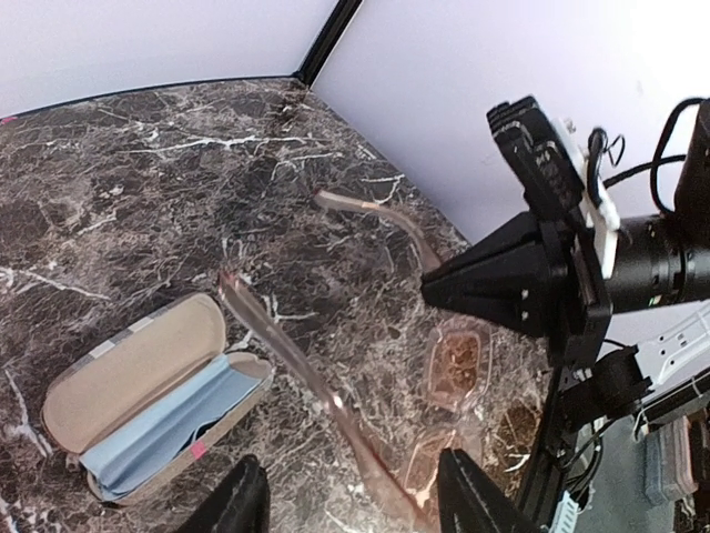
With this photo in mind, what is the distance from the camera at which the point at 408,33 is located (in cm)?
60.7

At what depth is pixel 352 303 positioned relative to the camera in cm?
40.7

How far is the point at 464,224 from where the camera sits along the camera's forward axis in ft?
2.297

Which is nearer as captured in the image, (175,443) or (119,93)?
(175,443)

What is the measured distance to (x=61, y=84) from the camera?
351 millimetres

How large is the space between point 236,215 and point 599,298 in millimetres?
349

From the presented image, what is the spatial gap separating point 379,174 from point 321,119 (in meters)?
0.146

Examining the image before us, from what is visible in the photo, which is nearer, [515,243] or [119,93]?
[515,243]

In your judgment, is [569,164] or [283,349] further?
[283,349]

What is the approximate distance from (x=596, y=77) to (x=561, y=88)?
6.3cm

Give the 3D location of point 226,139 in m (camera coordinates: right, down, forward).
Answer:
(-0.156, -0.169, 0.467)

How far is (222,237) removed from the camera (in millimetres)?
371

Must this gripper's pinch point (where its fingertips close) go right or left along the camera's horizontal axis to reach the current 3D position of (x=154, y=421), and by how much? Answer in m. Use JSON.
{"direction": "left", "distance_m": 0.134}

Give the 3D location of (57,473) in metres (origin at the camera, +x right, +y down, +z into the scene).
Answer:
(-0.192, 0.137, 0.177)

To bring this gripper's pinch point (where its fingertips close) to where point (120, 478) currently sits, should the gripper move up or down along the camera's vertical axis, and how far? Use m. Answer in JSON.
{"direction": "down", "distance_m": 0.076}

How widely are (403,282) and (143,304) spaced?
30.2 centimetres

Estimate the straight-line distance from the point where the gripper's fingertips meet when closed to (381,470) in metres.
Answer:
0.247

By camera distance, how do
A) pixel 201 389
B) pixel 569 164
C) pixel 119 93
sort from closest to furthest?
pixel 569 164 → pixel 201 389 → pixel 119 93

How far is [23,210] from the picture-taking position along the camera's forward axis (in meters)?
0.263

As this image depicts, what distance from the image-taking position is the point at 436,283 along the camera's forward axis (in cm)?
22.1

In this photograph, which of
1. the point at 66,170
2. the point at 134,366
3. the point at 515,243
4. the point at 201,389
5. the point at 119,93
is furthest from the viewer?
the point at 119,93

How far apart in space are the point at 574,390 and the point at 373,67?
2.193ft

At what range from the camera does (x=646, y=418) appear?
58.1 cm

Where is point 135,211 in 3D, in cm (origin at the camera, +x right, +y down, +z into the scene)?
(-20.5, -5.5, 33.2)

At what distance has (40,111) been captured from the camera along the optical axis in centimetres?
32.9

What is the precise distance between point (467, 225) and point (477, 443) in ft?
1.417

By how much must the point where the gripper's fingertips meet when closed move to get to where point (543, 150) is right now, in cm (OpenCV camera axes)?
(7.4, -9.9, 3.7)
